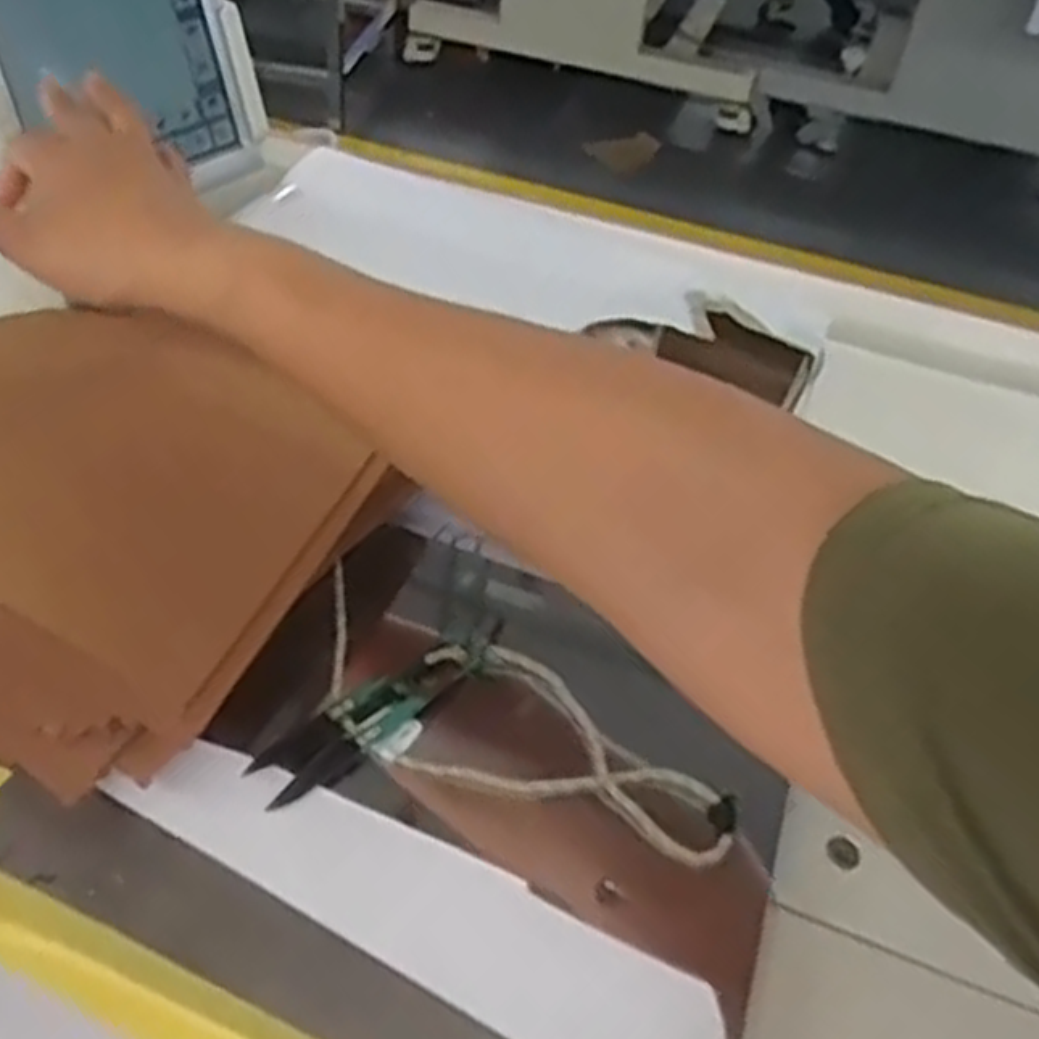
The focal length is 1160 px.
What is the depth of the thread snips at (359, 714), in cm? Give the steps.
Opposite edges: (246, 773), (501, 631)
Real span ≈ 11.0 cm
Apparent span = sqrt((501 - 246)^2 + (773 - 631)^2) = 292 px
Distance from the camera = focal length * real span / apparent span = 1160 * 11.0 / 292 = 43.7 cm
